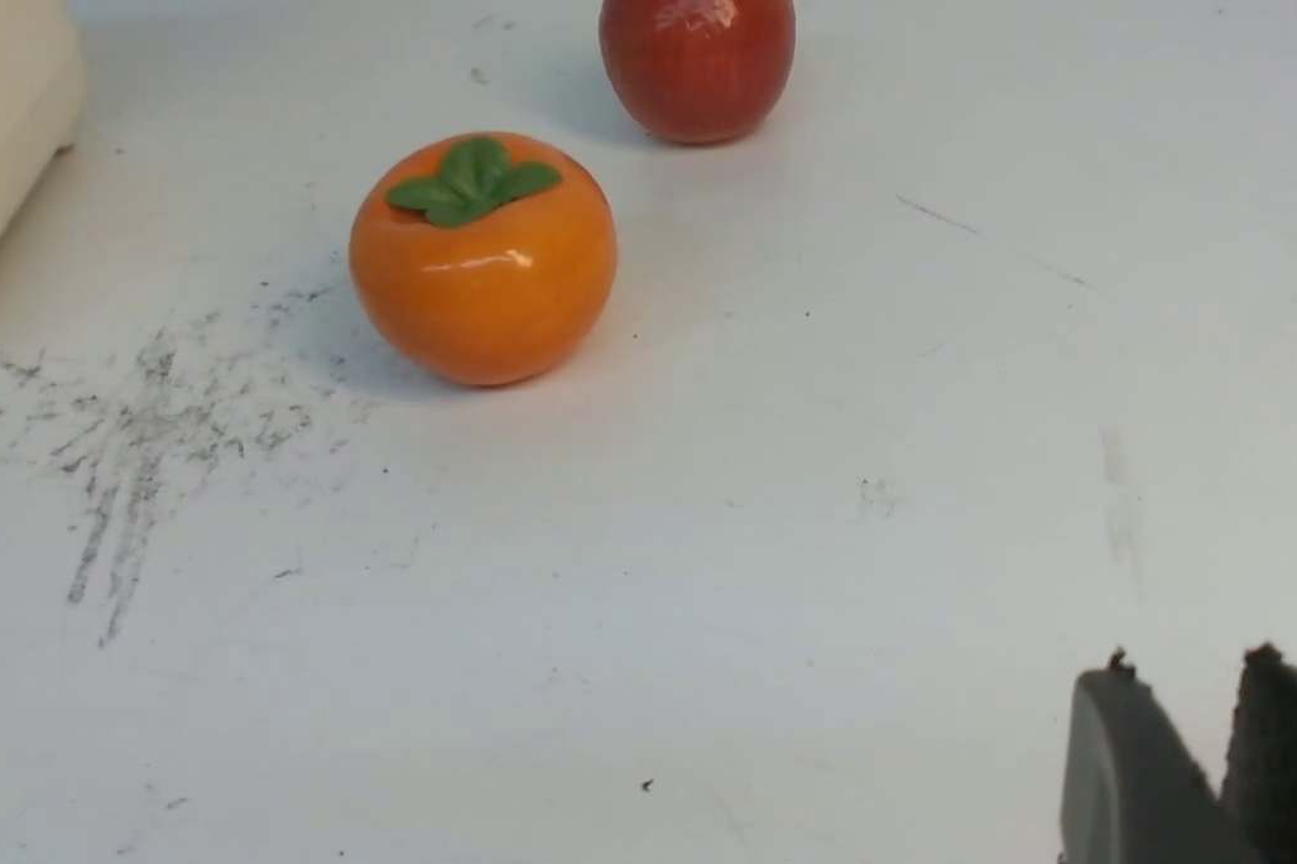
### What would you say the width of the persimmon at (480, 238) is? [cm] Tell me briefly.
Probably around 8.1 cm.

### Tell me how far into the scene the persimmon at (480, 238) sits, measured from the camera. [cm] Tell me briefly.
Roughly 33.5 cm from the viewpoint.

